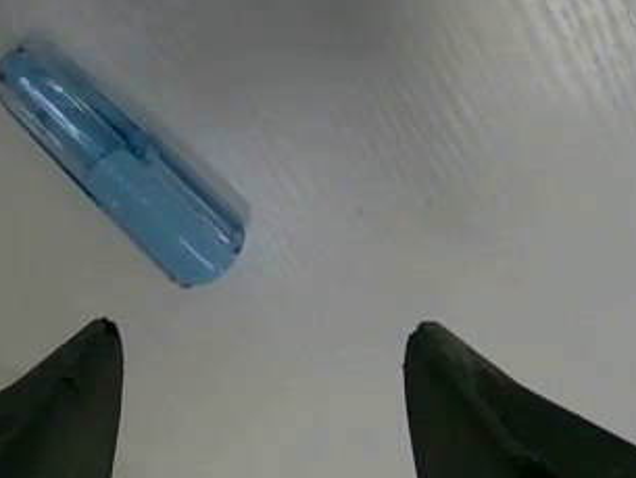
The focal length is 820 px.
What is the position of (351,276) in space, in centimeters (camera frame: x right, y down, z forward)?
(1.0, 1.1, 25.2)

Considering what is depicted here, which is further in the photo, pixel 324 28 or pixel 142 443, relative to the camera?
pixel 142 443

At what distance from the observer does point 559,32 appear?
0.681 feet

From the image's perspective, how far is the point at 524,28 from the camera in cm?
20.7

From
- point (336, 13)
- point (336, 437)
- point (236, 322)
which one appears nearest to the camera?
point (336, 13)

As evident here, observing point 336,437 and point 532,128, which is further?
point 336,437

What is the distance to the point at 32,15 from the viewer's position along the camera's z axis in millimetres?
215

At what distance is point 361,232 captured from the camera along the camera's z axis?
24.3 cm

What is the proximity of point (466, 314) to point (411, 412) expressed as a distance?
11.5 centimetres

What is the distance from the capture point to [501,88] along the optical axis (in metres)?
0.217

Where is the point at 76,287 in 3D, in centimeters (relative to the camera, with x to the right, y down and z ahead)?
(-7.8, 1.5, 26.3)

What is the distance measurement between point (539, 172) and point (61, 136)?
13.2cm

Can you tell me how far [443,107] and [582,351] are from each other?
95 millimetres

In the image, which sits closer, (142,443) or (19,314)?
(19,314)

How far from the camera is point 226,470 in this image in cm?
30.4

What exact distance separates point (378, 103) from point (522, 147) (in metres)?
0.041

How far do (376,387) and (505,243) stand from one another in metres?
0.069

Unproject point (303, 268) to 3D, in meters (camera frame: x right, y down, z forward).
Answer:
(-0.005, 0.009, 0.252)

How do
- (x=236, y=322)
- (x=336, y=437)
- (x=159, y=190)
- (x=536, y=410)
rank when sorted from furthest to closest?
(x=336, y=437)
(x=236, y=322)
(x=159, y=190)
(x=536, y=410)

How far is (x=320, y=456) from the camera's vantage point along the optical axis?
0.295 meters

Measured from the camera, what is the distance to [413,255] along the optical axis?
247 mm

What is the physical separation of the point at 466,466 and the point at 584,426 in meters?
0.016

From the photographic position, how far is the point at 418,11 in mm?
207
